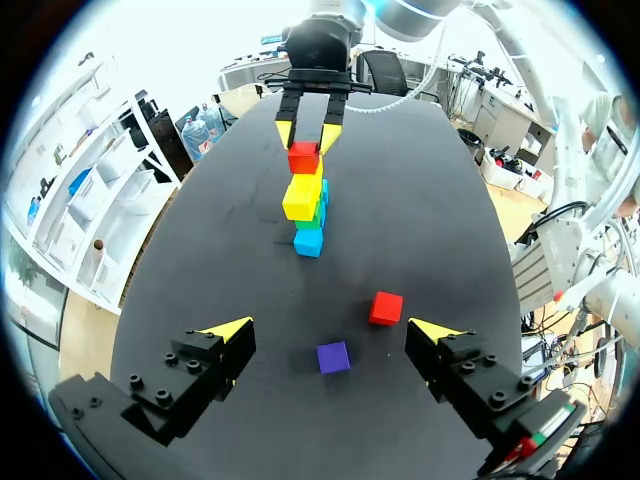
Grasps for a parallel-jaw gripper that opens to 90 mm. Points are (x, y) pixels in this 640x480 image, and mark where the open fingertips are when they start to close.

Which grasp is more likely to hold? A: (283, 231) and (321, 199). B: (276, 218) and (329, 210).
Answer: B

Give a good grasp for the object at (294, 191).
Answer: [[285, 179], [324, 175]]

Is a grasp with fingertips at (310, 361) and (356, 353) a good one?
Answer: Yes

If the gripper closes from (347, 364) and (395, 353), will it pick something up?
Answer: No

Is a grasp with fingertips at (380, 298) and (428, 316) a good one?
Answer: No

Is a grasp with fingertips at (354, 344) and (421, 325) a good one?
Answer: No

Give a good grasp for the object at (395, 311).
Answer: [[362, 307], [404, 315]]

